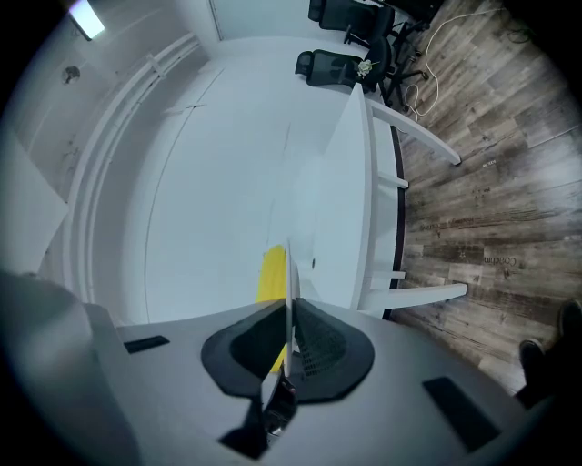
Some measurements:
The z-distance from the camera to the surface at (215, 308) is 34.9 in.
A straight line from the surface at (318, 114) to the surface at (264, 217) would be 43.8 in long.
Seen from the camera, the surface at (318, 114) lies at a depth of 41.3 in.
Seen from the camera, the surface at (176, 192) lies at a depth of 36.9 in.
